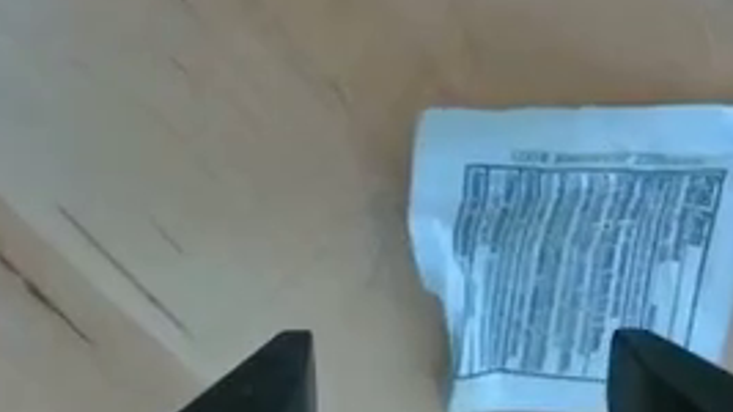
sensor-to-spot at pixel column 462, row 248 distance (inches):
5
real distance the spot at pixel column 207, row 127 to the spot at pixel column 80, row 259 (inches):
1
the spot at pixel column 602, row 72 z-depth (inches):
5
depth at the spot at pixel column 190, row 157 (inches):
5
camera range to the spot at pixel column 262, row 232 (inches):
5
